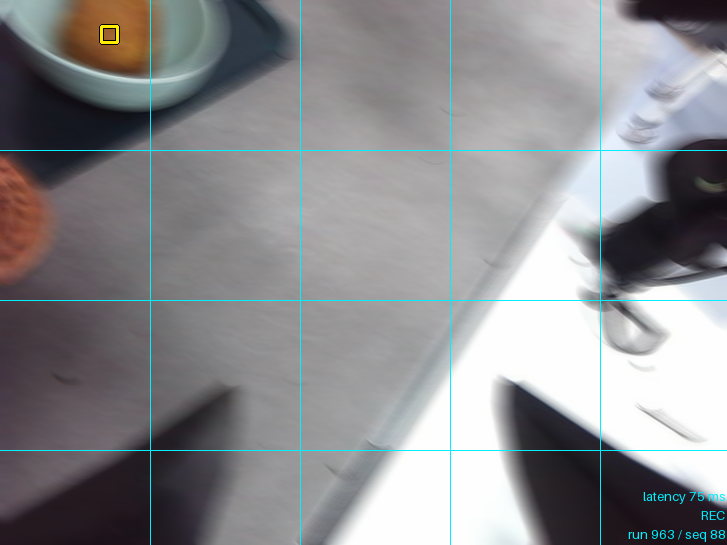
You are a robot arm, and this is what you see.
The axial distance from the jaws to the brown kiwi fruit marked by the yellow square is 236 mm.
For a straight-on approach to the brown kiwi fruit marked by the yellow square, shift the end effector 159 mm to the left and 96 mm up.
